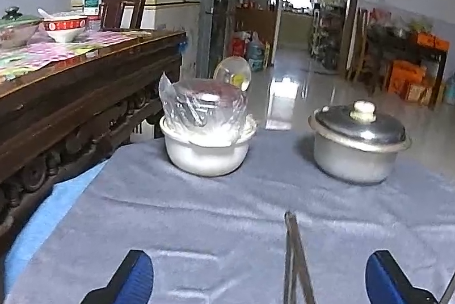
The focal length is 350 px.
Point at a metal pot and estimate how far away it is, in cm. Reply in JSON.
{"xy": [359, 141], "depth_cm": 63.1}
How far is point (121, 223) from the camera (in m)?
0.48
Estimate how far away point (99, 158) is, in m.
0.68
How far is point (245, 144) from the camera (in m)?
0.64
